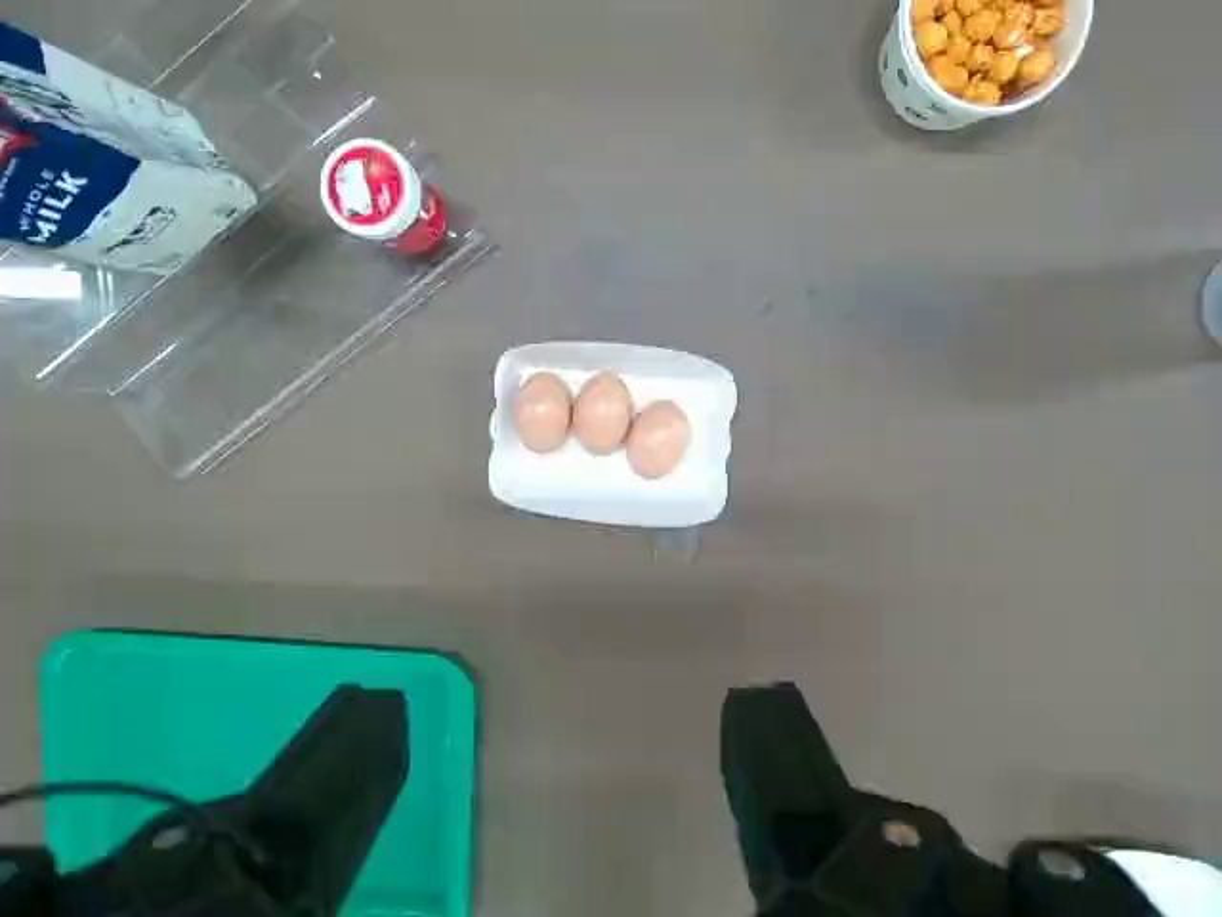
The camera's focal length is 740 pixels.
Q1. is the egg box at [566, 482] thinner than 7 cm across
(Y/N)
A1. N

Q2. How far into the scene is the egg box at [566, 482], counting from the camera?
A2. The camera is 54.6 cm from the egg box at [566, 482].

